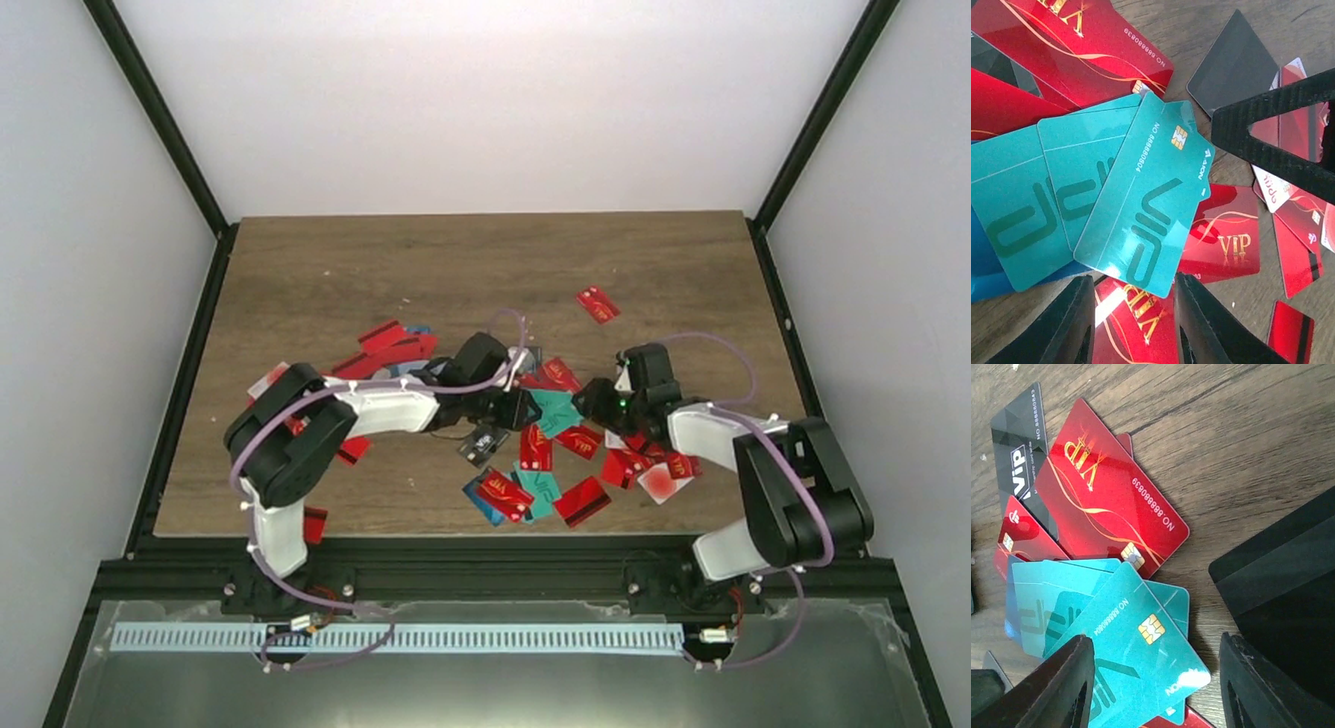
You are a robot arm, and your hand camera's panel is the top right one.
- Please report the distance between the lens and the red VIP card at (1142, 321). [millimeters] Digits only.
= 132
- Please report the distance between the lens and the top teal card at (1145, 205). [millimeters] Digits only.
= 136
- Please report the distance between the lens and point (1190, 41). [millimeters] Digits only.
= 172
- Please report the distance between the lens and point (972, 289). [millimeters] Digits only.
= 93
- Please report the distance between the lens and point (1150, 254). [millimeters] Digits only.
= 136
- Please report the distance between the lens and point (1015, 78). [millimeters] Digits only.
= 109
